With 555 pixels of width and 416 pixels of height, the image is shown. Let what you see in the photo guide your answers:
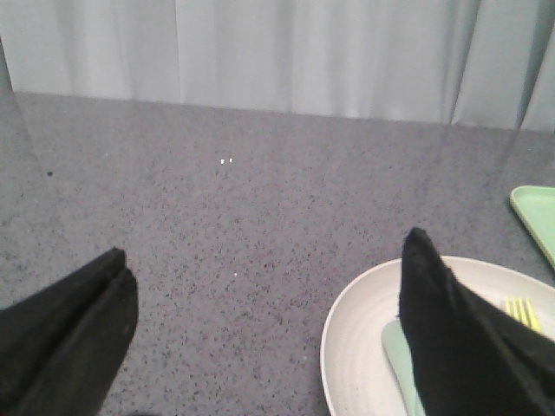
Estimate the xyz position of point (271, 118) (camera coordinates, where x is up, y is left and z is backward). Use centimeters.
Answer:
(11.2, 1.0, -67.5)

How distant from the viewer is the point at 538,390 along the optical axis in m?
0.064

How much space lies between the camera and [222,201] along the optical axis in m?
0.473

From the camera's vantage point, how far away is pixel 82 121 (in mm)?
629

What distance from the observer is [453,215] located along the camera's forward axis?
0.472 metres

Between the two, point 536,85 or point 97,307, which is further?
point 536,85

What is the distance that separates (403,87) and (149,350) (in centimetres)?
53.3

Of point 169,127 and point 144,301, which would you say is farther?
point 169,127

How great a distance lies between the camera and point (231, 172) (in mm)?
529

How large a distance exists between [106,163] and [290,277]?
29.3cm

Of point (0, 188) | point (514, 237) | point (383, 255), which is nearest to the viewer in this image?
point (383, 255)

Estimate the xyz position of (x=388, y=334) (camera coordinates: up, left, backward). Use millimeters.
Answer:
(-111, -84, -324)

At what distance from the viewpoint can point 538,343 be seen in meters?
0.071

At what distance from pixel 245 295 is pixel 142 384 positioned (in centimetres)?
10.4

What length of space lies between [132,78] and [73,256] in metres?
0.388

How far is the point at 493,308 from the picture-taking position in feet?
0.265

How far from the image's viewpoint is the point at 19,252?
390mm

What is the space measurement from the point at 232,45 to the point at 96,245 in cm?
38.0

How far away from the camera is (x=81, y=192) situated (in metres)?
0.475

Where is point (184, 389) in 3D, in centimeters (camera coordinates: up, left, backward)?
(-13.5, 6.3, -28.8)

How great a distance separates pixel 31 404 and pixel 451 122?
712 mm

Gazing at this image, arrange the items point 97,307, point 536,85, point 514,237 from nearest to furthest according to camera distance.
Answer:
point 97,307, point 514,237, point 536,85
